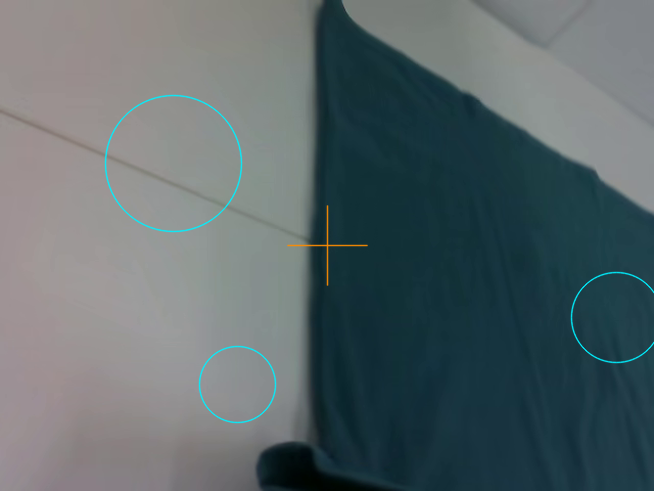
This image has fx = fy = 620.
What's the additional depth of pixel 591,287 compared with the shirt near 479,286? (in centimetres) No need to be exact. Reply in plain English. Depth difference is 11 centimetres.
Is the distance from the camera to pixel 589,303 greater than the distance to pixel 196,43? yes
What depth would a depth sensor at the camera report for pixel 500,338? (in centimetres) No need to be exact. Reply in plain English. 42 centimetres or so.
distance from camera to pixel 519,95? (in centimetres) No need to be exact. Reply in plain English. Roughly 75 centimetres from the viewpoint.
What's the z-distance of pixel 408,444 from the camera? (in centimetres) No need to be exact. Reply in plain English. 31 centimetres, roughly.
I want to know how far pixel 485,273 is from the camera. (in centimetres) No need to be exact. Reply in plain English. Its depth is about 46 centimetres.
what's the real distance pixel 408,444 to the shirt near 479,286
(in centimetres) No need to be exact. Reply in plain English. Around 16 centimetres, point to point.
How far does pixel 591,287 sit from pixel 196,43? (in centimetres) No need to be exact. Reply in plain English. ~39 centimetres
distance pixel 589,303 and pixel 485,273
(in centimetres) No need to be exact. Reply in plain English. approx 13 centimetres
